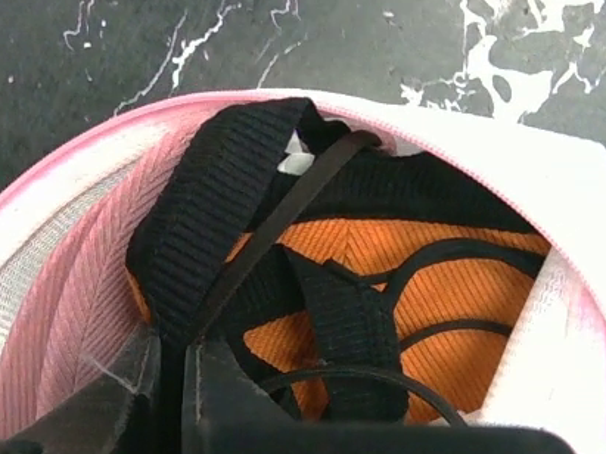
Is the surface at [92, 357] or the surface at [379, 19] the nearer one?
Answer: The surface at [92, 357], I think.
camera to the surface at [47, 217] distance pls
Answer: Roughly 16.5 cm.
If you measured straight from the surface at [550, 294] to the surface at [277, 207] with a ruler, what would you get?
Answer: Around 6.4 cm, point to point.
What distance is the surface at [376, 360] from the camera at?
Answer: I'd estimate 14.5 cm.
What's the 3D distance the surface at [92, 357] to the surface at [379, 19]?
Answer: 14.3 cm or so.
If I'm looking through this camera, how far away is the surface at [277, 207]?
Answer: 14.2 cm from the camera.
